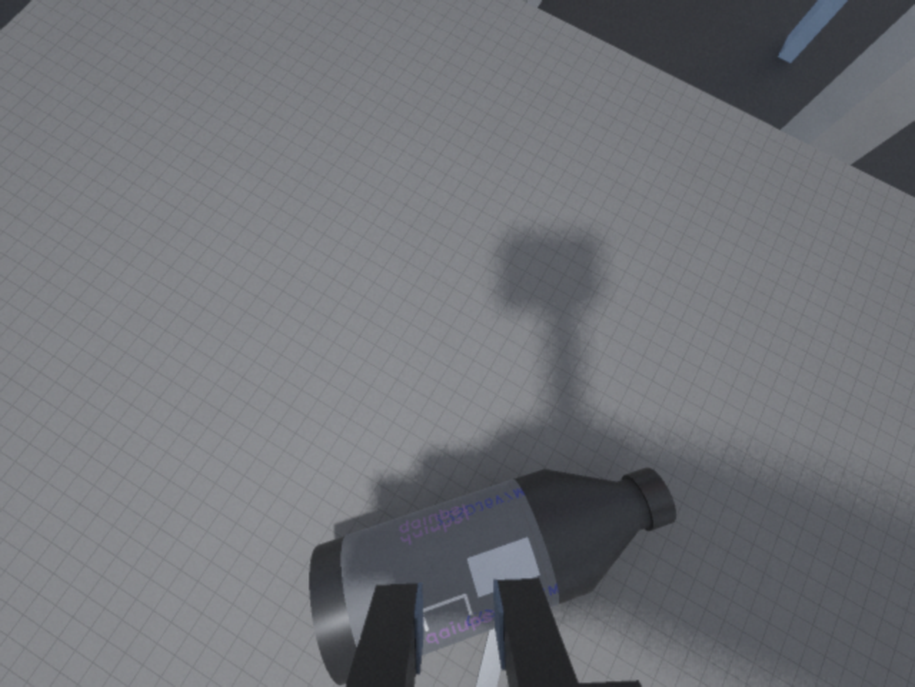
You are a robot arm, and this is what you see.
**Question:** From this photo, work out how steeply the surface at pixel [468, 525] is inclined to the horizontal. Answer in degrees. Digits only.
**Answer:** 41

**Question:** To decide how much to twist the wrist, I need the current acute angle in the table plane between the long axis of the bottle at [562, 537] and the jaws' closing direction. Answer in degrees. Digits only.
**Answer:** 15

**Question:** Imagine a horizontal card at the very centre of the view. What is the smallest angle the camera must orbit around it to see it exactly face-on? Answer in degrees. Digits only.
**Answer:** 14

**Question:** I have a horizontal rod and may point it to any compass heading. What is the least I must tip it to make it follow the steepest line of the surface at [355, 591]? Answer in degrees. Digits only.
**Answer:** 20

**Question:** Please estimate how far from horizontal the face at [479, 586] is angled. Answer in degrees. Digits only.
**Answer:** 8

